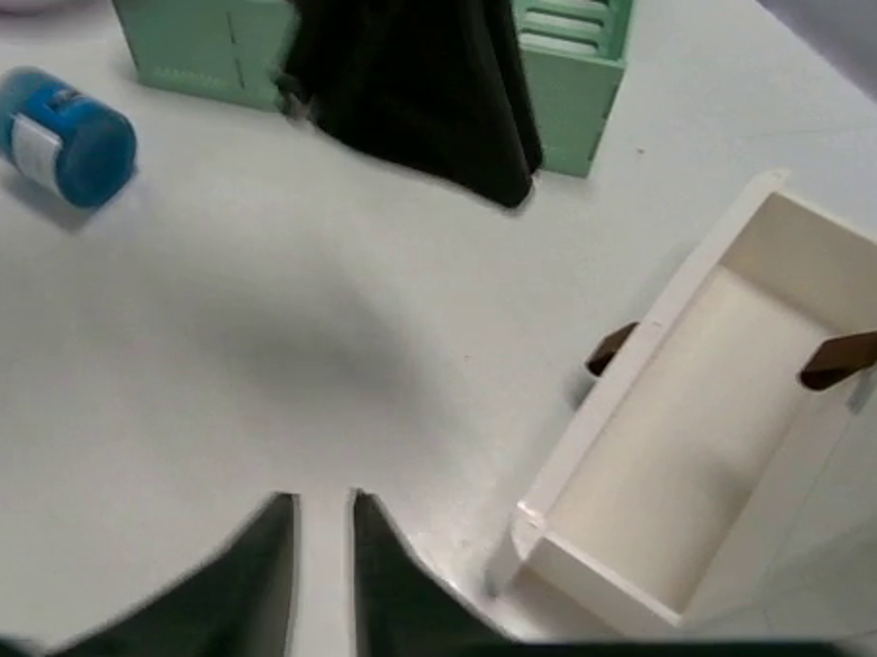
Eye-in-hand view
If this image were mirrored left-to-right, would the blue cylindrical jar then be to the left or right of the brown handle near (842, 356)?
right
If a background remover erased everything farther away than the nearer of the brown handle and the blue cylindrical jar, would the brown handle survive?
yes
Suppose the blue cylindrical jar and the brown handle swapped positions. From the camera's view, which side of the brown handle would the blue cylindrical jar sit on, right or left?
right
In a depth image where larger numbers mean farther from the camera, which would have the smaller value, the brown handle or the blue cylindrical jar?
the brown handle
